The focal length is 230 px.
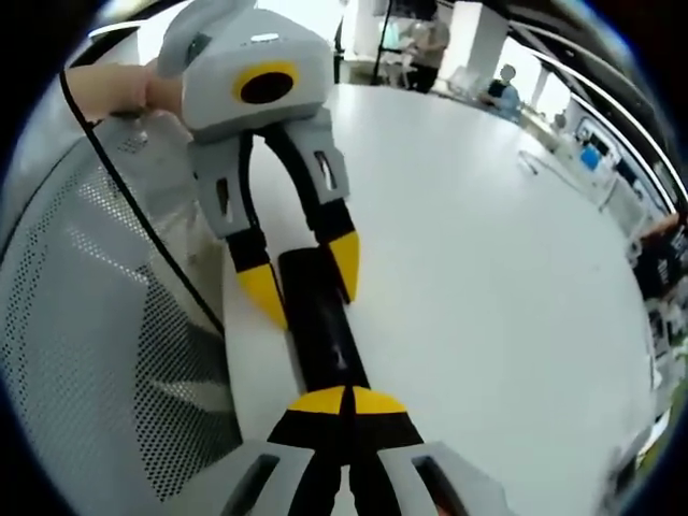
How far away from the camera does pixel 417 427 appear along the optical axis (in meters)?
0.12

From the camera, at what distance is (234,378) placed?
127 mm

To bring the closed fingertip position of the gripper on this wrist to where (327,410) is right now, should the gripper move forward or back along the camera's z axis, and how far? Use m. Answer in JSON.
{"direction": "back", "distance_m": 0.049}

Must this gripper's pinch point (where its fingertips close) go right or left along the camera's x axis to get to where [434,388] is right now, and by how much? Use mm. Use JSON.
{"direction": "right", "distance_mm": 51}

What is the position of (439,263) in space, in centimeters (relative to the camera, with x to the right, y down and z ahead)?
(8.3, -1.1, 19.1)

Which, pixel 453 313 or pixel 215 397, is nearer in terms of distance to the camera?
pixel 215 397

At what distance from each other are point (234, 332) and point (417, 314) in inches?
5.31

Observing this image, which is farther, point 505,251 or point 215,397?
point 505,251

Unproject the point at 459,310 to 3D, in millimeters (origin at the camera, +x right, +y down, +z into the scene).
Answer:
(93, 28, 169)

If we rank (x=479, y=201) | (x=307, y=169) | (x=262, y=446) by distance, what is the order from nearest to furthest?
1. (x=262, y=446)
2. (x=307, y=169)
3. (x=479, y=201)

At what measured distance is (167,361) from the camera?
4.37 inches

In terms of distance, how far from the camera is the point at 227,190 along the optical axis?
113mm

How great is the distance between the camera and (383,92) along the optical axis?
49.2 centimetres

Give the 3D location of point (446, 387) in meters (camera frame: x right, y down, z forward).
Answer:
(0.072, 0.079, 0.137)

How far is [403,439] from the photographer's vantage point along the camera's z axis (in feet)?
0.19

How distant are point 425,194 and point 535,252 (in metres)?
0.17

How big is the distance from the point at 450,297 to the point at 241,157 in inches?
7.20

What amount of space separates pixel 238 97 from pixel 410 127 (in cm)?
38.7

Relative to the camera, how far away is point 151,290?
0.12 m

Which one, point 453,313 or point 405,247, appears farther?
point 405,247

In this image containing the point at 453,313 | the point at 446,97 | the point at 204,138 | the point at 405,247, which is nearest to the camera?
the point at 204,138

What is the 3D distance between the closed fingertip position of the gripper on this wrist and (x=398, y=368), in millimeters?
30

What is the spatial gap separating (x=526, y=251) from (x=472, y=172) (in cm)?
15.3

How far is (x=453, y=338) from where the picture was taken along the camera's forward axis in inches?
6.19

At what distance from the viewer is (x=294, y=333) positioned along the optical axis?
0.471ft

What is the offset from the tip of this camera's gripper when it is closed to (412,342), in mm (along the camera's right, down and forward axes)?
(36, -8, 26)

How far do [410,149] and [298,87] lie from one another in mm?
268
